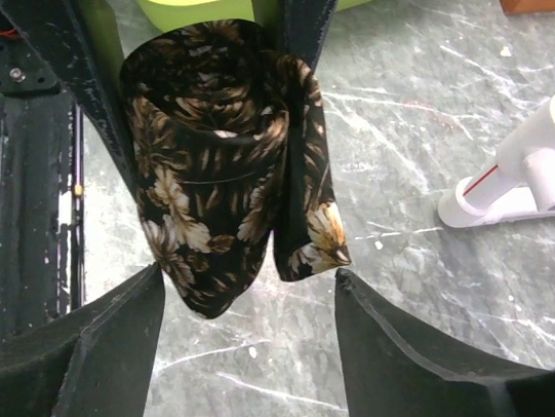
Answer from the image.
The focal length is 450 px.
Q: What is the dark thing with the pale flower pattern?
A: It is a piece of floral fabric, curled into a loop with a loose end hanging down.
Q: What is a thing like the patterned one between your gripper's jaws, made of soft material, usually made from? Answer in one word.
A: Fabric
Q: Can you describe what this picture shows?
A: A gripper is over a grey marbled surface with a dark floral piece of fabric between its jaws, and there is a white object to the right and something yellow-green at the top.
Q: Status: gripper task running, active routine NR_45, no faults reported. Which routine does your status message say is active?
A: Routine NR_45
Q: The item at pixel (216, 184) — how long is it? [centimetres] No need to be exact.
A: 9
